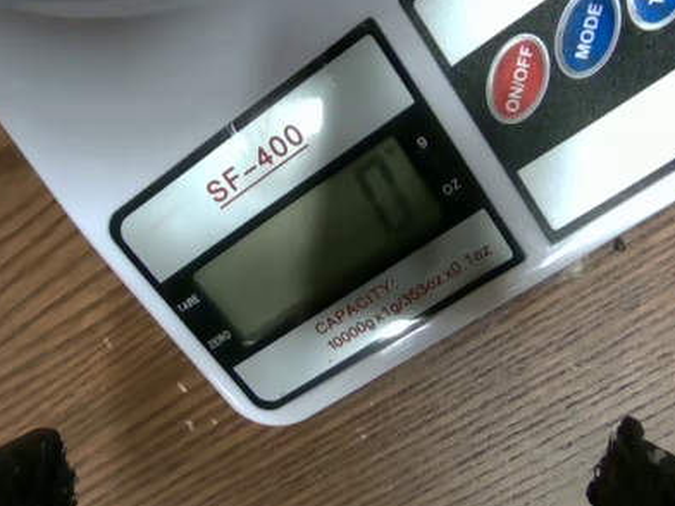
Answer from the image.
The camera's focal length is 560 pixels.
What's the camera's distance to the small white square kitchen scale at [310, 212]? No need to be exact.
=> 11 centimetres
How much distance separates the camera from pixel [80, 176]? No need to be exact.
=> 11 centimetres
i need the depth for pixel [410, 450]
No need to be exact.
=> 14 centimetres
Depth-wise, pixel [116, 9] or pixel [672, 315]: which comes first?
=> pixel [116, 9]
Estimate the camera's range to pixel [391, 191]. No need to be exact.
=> 11 centimetres
